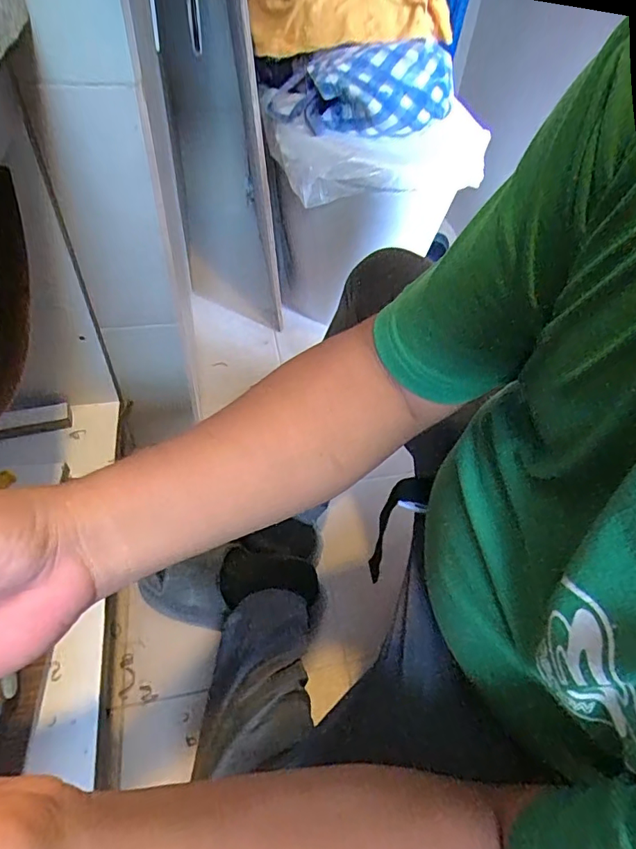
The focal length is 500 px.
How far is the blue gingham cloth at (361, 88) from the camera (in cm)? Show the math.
Opposite edges: (269, 101), (453, 83)
Actual size: about 30.1 cm
Apparent size = sqrt((453 - 269)^2 + (101 - 83)^2) = 185 px
Depth = focal length * actual size / apparent size = 500 * 30.1 / 185 = 81.4 cm
